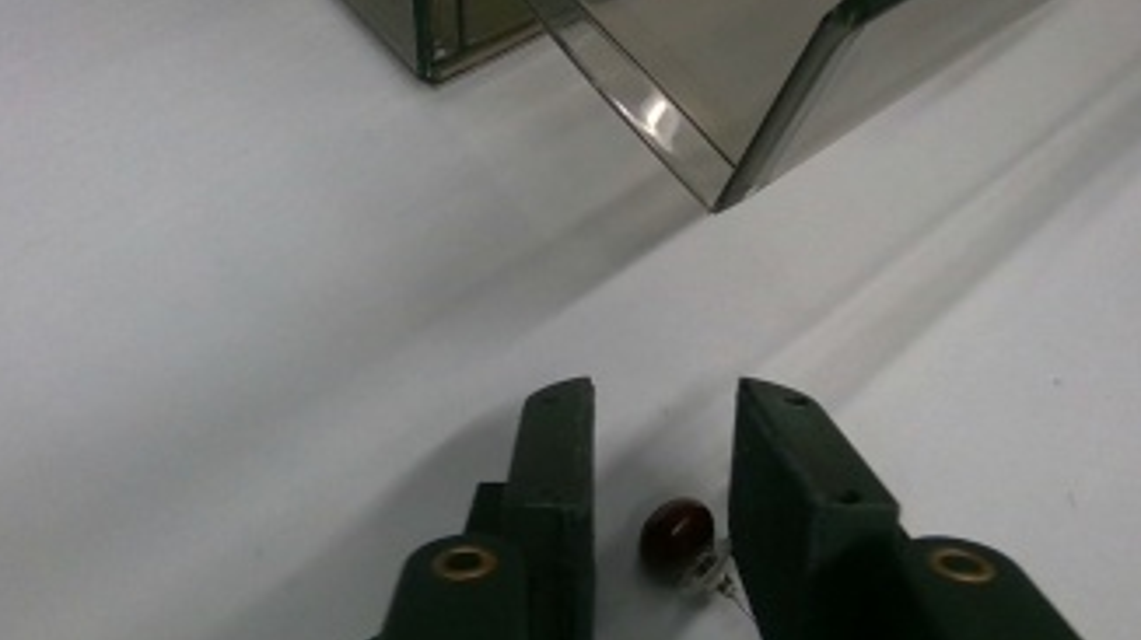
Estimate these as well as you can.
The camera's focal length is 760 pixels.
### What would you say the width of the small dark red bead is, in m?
0.012

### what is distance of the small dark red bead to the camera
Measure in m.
0.115

